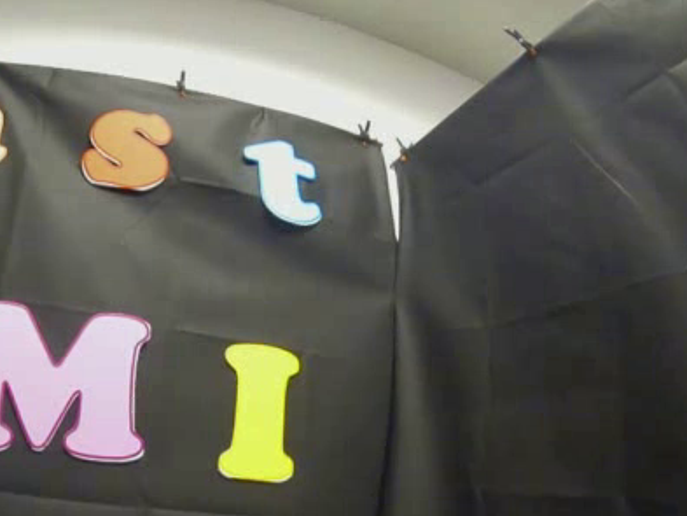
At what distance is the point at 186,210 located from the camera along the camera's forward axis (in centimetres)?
123.2

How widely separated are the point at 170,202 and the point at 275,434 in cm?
61.1

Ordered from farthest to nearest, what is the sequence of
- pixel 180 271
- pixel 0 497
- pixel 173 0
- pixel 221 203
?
pixel 173 0, pixel 221 203, pixel 180 271, pixel 0 497

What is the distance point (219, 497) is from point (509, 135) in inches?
41.93

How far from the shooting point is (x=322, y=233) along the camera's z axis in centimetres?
140.1

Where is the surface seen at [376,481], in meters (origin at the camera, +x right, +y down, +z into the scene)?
(0.092, 0.523, 1.135)

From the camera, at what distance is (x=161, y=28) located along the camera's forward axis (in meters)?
1.709

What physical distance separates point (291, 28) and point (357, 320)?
4.759ft

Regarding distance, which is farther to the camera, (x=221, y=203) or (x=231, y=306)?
(x=221, y=203)

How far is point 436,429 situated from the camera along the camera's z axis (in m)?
1.151

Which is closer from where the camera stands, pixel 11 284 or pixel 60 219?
pixel 11 284

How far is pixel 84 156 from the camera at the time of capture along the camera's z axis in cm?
117.7

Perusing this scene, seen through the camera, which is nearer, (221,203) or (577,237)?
(577,237)

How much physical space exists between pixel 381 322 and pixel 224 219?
0.446 meters

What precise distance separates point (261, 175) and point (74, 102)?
0.494 metres

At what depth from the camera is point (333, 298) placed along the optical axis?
1309mm

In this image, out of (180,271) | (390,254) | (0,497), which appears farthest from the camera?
(390,254)

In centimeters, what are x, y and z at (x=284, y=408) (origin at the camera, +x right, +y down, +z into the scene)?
(-11.3, 33.7, 109.1)

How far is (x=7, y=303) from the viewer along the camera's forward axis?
897 millimetres

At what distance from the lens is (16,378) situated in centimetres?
82.8

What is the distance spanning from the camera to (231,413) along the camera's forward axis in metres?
1.021

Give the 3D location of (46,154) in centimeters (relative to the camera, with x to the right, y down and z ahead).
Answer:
(-61.1, -29.2, 113.1)

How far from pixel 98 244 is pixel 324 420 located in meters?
0.612
